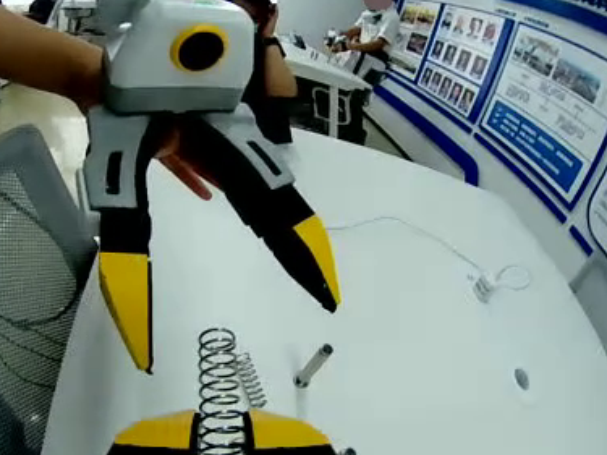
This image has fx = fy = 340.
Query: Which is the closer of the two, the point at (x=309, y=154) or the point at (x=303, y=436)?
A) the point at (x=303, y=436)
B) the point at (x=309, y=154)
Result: A)
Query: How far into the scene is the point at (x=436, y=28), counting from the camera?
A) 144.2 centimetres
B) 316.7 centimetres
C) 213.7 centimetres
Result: B)
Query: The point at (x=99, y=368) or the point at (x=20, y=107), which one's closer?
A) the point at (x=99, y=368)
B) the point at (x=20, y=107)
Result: A)
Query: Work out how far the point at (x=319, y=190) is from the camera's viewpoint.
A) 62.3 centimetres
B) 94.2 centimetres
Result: A)
